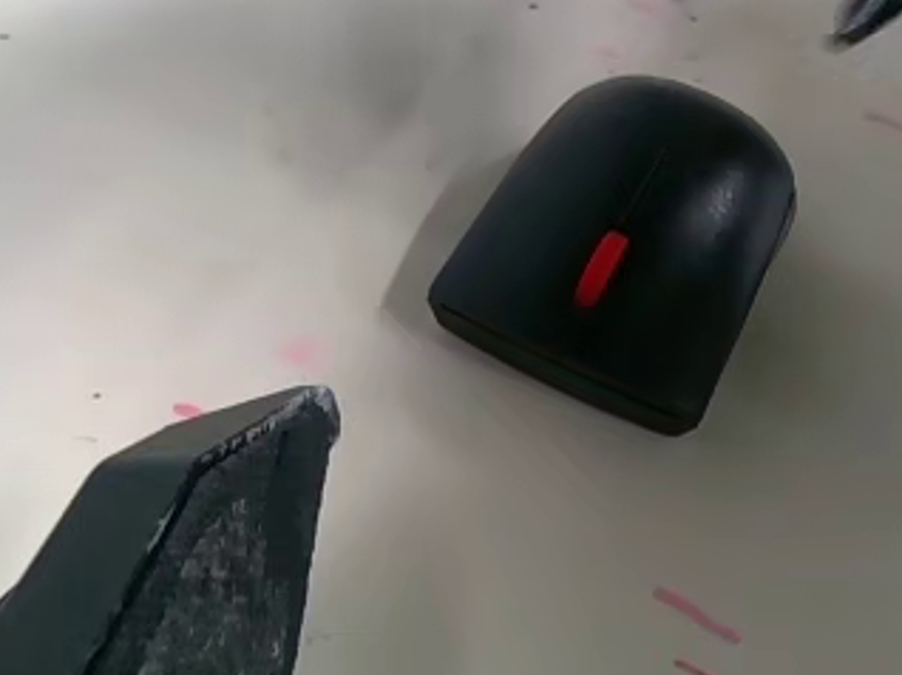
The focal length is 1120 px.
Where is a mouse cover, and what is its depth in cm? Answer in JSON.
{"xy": [665, 180], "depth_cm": 24.7}
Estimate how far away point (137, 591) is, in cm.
6.4
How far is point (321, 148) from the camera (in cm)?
25.3
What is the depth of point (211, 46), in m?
0.270
